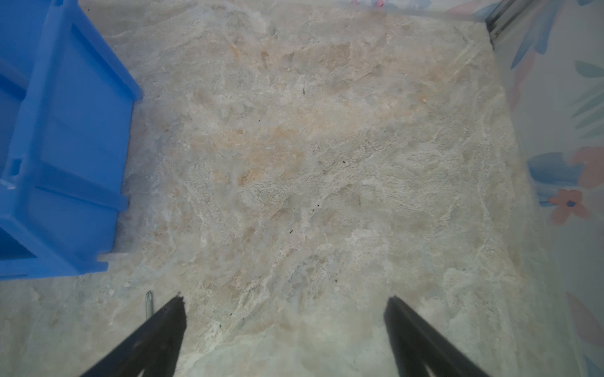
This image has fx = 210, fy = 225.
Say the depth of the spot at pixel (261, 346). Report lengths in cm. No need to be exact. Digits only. 21
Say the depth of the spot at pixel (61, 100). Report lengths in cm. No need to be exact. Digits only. 18
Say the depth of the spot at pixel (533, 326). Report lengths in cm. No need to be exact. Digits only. 23
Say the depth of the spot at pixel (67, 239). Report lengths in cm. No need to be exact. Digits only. 17
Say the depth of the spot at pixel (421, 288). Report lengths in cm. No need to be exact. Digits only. 23
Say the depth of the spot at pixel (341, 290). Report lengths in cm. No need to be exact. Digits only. 23
